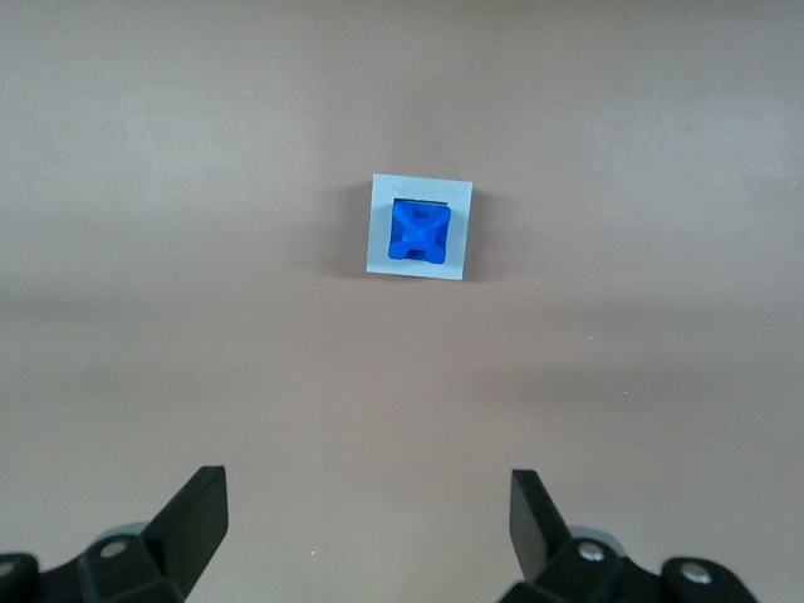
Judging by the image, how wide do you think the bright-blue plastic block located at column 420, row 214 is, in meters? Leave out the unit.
0.089

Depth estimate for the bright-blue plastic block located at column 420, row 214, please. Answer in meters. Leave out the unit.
0.445

